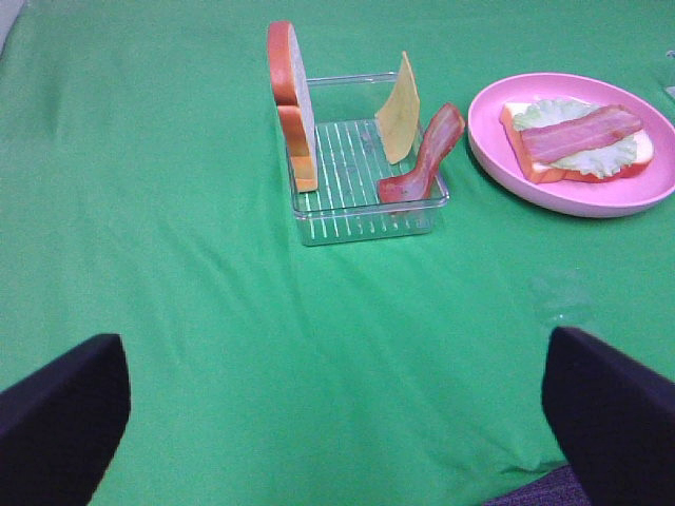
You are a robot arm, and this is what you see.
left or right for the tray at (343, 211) right
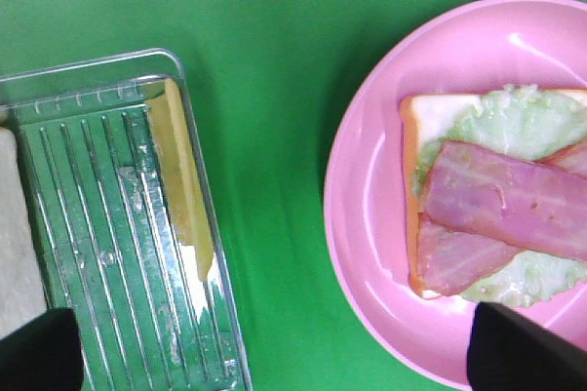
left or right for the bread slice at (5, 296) left
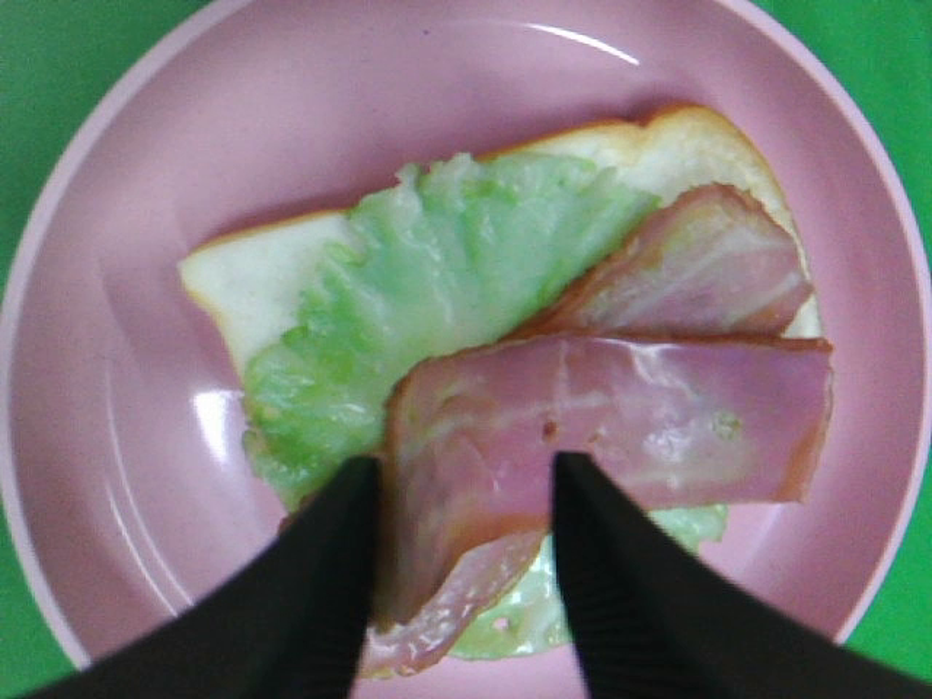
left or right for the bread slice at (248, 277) left
